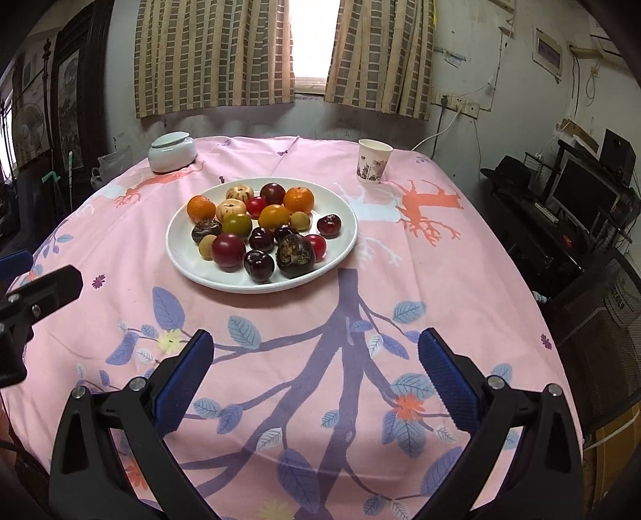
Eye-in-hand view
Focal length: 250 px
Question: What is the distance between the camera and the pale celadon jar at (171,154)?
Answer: 49.1 centimetres

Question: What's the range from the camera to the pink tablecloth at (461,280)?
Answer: 28.3 centimetres

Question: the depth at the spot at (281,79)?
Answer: 88.0 centimetres

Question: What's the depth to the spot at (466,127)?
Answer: 95.4 centimetres

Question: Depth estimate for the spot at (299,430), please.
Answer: 15.7 centimetres

